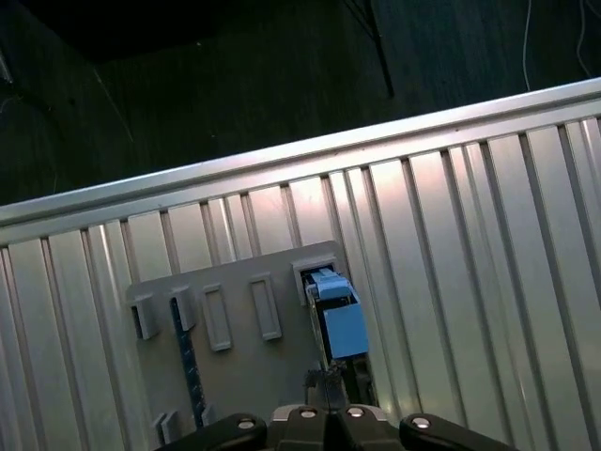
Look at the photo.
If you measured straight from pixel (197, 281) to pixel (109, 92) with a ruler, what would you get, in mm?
~1104 millimetres
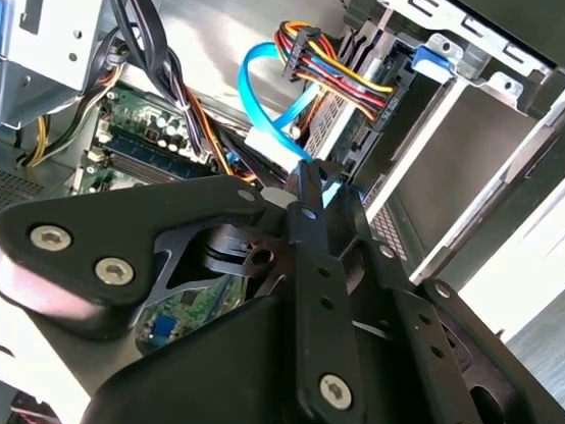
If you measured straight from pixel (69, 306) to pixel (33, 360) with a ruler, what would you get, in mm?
~14 millimetres
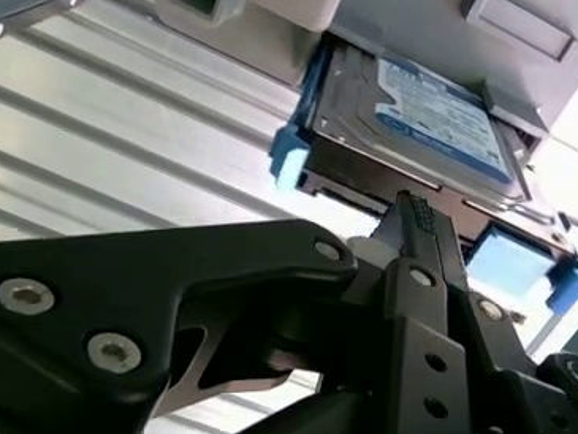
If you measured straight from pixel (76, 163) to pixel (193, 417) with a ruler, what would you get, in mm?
~211 millimetres
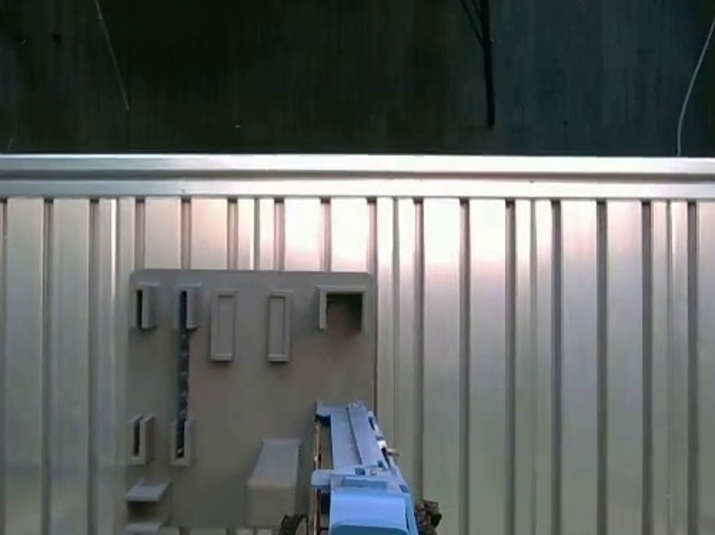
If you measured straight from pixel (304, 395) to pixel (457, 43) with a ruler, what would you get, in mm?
~1135 millimetres
